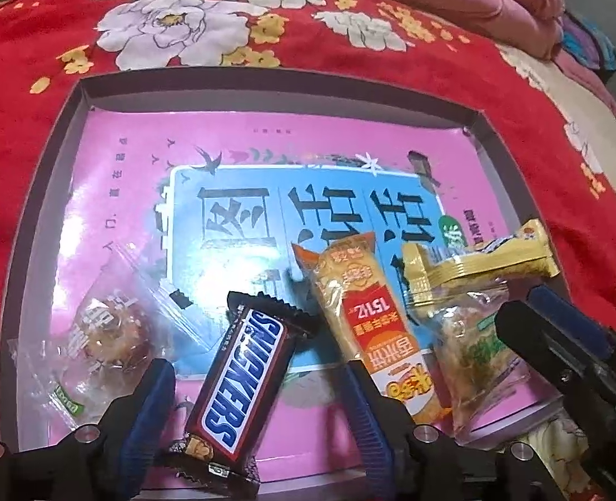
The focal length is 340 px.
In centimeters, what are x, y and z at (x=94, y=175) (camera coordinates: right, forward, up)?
(-11.6, 16.1, 4.5)

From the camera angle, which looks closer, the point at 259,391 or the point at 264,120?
the point at 259,391

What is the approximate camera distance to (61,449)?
55 millimetres

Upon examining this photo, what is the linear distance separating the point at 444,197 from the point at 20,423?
26.7 centimetres

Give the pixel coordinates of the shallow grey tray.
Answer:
(45,208)

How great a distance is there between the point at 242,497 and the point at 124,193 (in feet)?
0.513

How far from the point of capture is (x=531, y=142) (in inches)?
11.50

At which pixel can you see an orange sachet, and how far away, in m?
(370, 318), 0.137 m

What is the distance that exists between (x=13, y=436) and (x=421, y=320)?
0.627 ft

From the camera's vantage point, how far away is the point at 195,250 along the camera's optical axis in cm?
15.9

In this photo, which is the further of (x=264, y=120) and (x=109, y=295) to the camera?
(x=264, y=120)

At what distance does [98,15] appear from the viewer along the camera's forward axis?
0.236 metres

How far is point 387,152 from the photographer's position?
0.746ft

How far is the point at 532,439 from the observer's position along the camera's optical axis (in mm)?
153

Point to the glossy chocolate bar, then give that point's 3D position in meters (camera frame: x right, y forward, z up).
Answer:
(242, 386), at (-0.023, 0.119, -0.050)

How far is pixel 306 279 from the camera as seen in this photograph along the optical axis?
15.1cm

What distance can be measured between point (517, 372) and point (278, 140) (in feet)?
0.631

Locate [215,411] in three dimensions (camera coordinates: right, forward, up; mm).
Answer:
(-32, 111, -58)

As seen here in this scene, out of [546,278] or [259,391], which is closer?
[259,391]

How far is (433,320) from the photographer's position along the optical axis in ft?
0.520
